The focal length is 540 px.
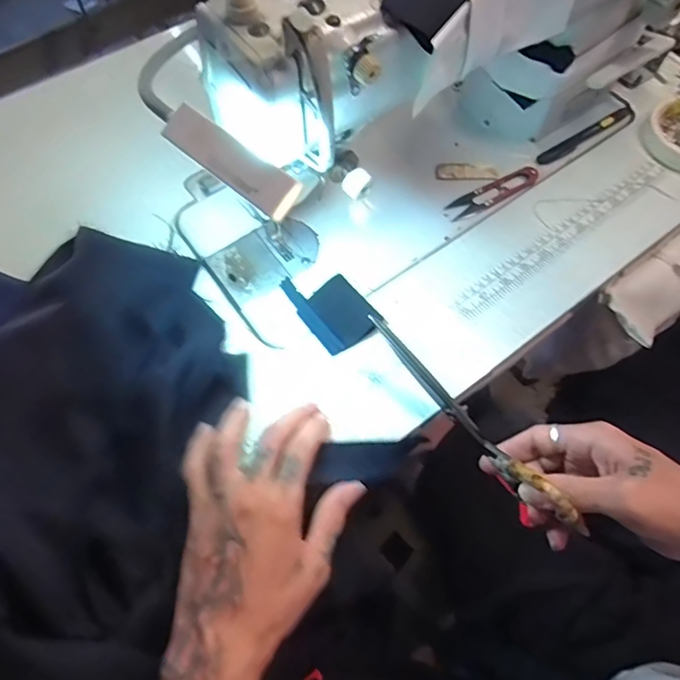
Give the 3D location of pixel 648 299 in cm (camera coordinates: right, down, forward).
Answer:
(28.8, -3.8, 50.4)

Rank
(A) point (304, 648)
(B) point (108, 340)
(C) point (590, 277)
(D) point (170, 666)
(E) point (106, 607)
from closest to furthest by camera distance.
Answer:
(D) point (170, 666), (E) point (106, 607), (B) point (108, 340), (C) point (590, 277), (A) point (304, 648)

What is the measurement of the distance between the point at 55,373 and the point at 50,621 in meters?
0.171

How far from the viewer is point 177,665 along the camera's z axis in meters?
0.312

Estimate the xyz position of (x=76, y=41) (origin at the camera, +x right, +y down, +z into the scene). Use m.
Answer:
(-0.760, -0.862, 1.489)

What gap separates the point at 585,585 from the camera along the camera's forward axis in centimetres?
56.2

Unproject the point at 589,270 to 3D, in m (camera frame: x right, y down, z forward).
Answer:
(0.229, -0.065, 0.495)

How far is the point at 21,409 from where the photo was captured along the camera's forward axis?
0.396 metres

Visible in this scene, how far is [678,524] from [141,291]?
0.411m

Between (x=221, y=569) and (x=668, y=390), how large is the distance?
1.952ft

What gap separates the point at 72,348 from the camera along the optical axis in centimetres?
41.9

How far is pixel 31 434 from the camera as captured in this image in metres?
0.392

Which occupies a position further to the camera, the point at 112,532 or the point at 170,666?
the point at 112,532

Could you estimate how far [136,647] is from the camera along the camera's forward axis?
33.5cm

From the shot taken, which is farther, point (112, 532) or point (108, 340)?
point (108, 340)

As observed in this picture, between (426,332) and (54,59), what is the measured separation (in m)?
1.555

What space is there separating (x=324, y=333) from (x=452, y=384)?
0.113 m

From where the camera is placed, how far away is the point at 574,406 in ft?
2.265

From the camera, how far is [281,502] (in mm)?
343

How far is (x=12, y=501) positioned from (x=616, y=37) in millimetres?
631

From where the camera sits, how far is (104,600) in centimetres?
35.3

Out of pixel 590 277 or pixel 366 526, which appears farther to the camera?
pixel 366 526

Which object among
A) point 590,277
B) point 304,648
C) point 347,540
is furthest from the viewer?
point 347,540
